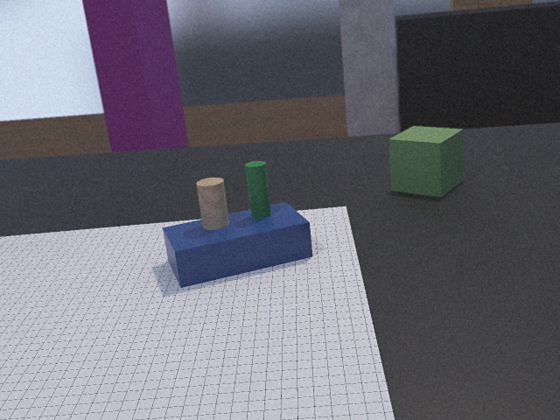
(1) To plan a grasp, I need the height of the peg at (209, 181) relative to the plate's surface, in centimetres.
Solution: 3.5
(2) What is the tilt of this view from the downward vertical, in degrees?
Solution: 70
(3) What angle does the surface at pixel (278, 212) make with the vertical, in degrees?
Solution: 90
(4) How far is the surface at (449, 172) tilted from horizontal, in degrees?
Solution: 90
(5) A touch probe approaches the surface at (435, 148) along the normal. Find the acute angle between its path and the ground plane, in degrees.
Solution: 0
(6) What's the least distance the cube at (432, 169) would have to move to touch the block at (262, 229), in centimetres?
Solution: 12.9
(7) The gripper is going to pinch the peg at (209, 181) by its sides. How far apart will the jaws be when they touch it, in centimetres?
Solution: 2.0
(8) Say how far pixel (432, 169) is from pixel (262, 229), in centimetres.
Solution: 18.9
